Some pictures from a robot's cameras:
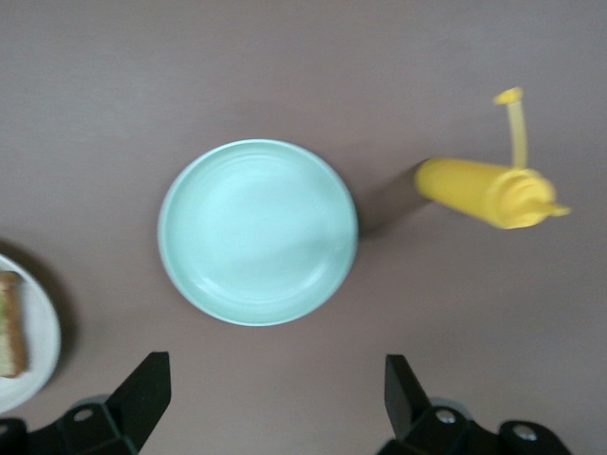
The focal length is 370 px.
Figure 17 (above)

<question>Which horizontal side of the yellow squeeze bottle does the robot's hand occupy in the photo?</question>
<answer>left</answer>
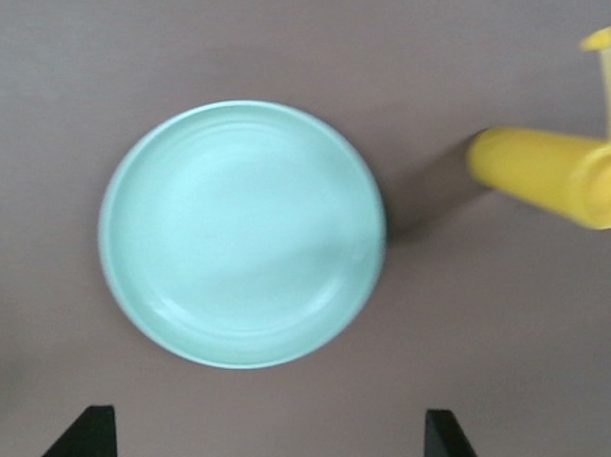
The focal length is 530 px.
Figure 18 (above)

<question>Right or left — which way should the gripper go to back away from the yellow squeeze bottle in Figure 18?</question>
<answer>left</answer>
